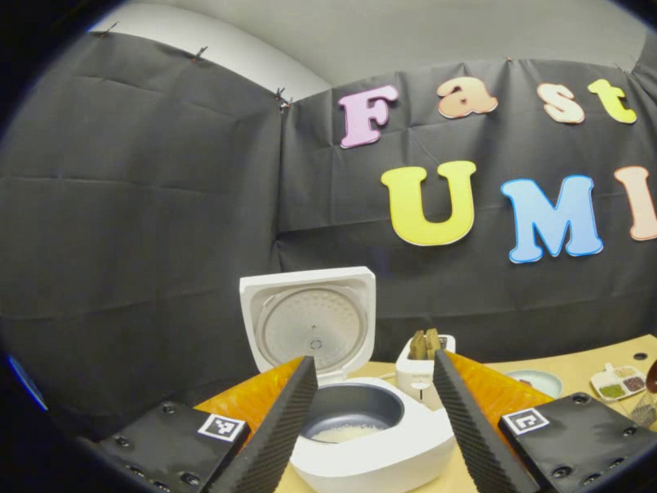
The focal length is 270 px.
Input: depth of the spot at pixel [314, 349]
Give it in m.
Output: 0.495 m
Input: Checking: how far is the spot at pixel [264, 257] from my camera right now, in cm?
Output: 116.7 cm
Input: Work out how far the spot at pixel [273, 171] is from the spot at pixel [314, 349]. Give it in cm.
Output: 106.1 cm
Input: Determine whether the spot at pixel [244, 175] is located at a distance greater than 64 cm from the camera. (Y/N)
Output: Y
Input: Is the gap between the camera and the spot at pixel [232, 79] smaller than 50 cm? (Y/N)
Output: N
